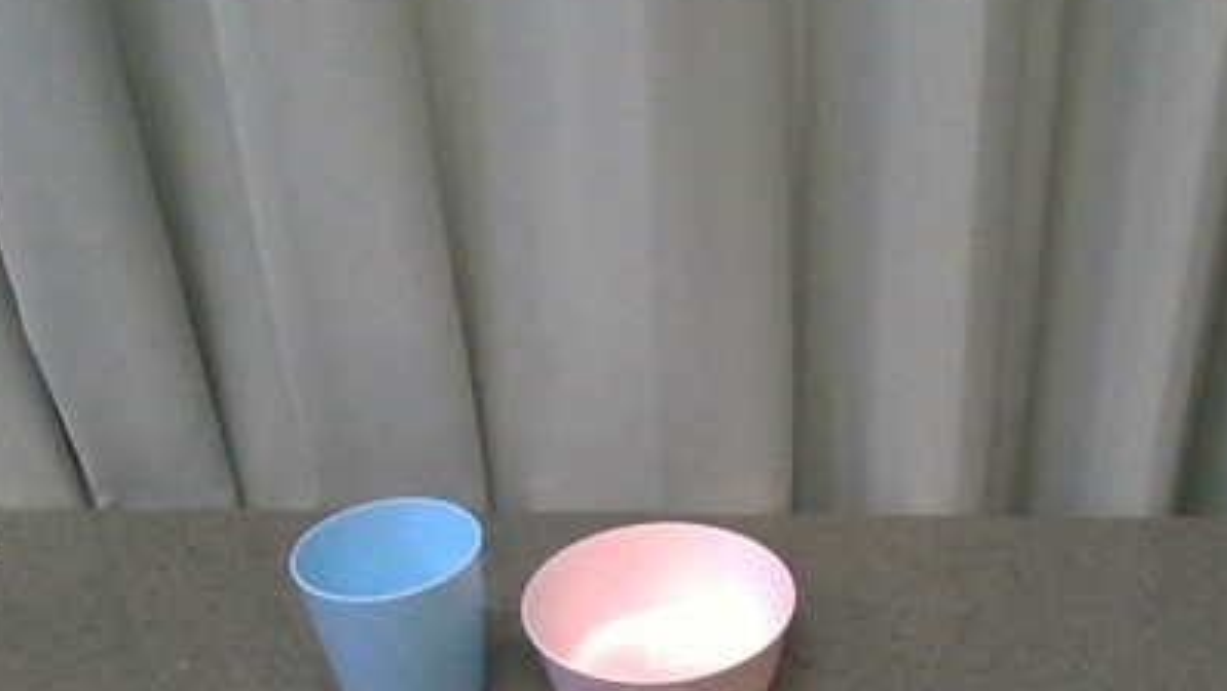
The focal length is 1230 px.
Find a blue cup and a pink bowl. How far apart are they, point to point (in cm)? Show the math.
Blue cup: pixel (420, 680), depth ≈ 50.8 cm
Pink bowl: pixel (655, 621), depth ≈ 59.0 cm
Gap across the image ≈ 9.1 cm
Depth gap = 59.0 - 50.8 = 8.2 cm
Straight-line distance = sqrt(gap across the image^2 + depth gap^2) = sqrt(9.1^2 + 8.2^2) = 12.2 cm
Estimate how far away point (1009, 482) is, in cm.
72.0
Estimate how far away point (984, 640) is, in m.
0.589
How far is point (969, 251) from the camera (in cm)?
61.6
